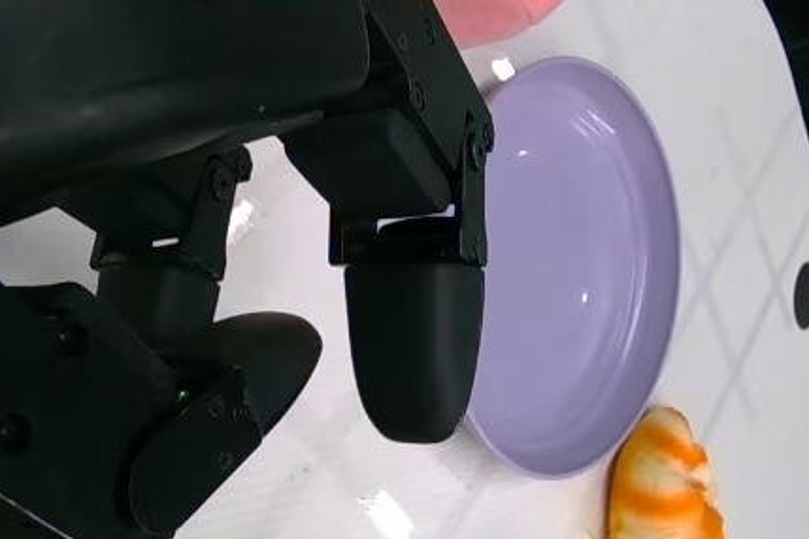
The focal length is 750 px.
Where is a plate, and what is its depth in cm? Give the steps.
Pixel: (583, 272)
Endpoints: (564, 475), (594, 65)
Span in pixels = √((594 − 564)² + (475 − 65)²) = 411 px
Actual span ≈ 20.5 cm
Distance = focal length × actual span / span in pixels = 750 × 20.5 / 411 = 37.4 cm
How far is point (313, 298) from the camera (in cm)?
28.6
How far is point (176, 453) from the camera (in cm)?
9.4
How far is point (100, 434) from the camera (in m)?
0.086
